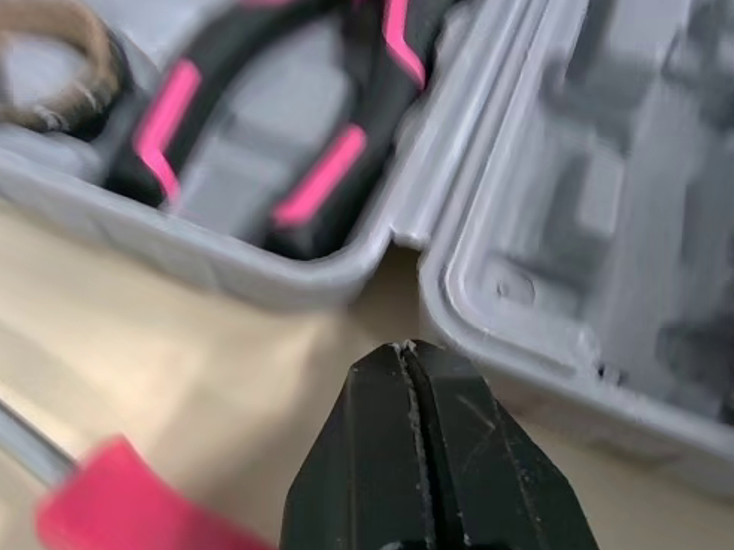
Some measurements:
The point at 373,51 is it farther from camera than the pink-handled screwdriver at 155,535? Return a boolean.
True
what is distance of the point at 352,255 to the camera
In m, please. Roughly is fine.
0.10m.
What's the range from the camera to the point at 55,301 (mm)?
109mm.
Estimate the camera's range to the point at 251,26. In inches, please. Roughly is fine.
5in.
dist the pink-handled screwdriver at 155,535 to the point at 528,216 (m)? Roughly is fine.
0.09m.
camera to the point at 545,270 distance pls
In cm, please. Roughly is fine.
12cm.
